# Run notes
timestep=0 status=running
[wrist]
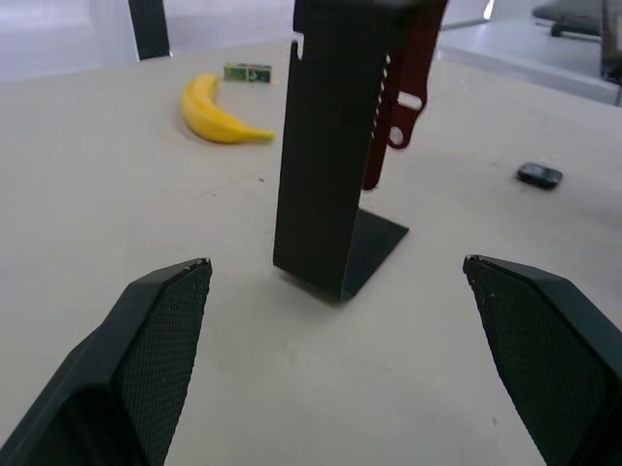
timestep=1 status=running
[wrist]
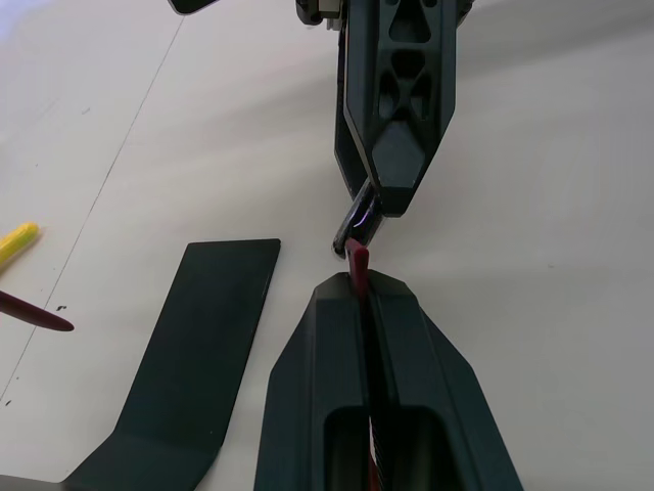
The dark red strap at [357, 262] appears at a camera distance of 9 cm.
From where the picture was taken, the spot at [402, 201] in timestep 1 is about 10 cm away.
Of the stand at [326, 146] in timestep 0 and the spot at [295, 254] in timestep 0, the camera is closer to the stand at [326, 146] in timestep 0.
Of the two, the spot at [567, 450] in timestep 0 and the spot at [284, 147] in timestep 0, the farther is the spot at [284, 147] in timestep 0.
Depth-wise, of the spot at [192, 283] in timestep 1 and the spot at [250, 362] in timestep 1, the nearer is the spot at [250, 362] in timestep 1.
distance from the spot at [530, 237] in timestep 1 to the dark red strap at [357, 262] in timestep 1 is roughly 10 cm
